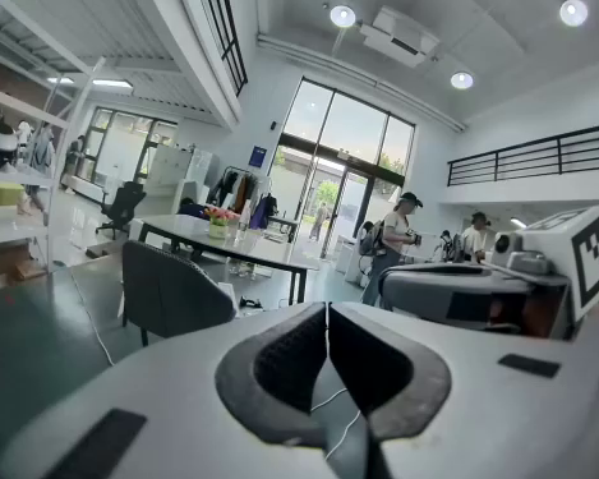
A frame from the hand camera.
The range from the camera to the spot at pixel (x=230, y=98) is 308 centimeters.
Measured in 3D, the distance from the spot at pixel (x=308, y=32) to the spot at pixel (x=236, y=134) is 329 centimeters.
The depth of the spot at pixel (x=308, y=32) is 320 centimeters.
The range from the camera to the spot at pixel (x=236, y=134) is 409 centimeters.
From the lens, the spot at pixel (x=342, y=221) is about 484 centimeters away.
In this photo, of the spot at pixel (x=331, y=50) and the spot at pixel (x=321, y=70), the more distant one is the spot at pixel (x=321, y=70).
